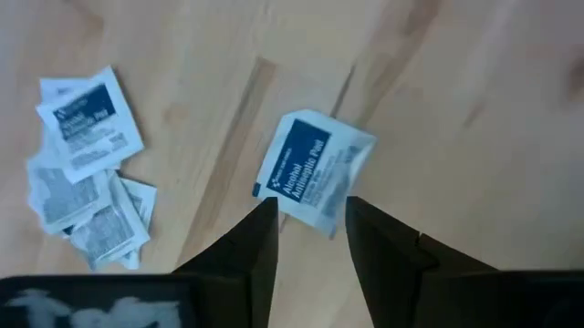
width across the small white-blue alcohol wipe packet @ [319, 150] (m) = 0.043
